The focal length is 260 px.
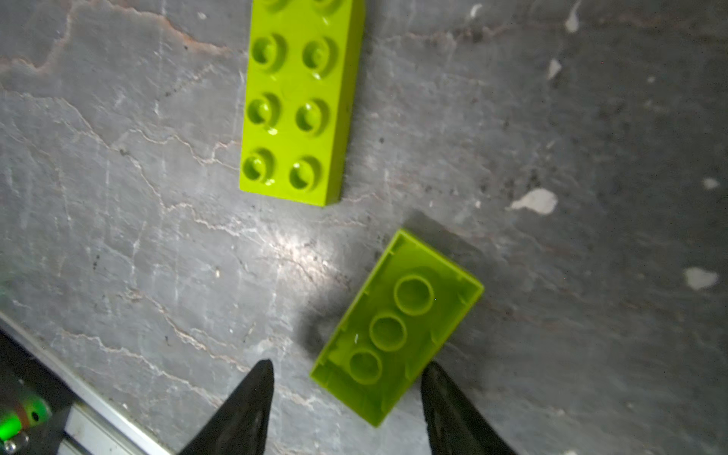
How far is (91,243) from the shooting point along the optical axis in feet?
0.432

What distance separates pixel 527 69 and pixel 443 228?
53 millimetres

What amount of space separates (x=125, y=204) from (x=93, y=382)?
10.5 cm

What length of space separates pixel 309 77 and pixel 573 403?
138 mm

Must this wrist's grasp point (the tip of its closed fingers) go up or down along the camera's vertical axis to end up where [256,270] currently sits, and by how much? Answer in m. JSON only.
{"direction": "up", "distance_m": 0.033}

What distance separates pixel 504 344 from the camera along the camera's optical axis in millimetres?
94

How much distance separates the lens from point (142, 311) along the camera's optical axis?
131mm

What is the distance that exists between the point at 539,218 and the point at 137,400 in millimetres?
210

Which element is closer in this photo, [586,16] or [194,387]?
[586,16]

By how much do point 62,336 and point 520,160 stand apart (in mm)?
244

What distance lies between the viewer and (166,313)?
127 mm

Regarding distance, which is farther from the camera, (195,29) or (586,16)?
(195,29)

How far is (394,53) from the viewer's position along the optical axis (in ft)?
0.287

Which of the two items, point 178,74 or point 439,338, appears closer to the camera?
point 439,338

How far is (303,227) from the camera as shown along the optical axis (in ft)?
0.344

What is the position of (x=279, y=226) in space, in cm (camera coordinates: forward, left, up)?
(10.7, 2.9, 0.0)

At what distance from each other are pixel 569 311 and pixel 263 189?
0.112 m

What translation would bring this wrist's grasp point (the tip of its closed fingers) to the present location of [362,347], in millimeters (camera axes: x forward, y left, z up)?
(-1, -6, 10)

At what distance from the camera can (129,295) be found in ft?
0.430

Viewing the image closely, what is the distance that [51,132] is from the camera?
0.418ft

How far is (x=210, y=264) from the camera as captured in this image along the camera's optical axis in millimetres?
117

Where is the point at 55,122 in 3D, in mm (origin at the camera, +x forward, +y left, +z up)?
(126, 146, 49)

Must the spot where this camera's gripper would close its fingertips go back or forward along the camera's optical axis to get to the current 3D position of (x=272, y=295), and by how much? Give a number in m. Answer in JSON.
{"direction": "forward", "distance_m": 0.018}

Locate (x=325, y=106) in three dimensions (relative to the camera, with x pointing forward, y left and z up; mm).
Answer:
(76, 7, 34)

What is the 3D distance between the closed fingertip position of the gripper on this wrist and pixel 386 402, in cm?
1.8

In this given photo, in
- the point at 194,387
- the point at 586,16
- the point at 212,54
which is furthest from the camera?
the point at 194,387

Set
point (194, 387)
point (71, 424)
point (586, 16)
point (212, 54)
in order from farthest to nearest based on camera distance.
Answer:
point (71, 424) → point (194, 387) → point (212, 54) → point (586, 16)
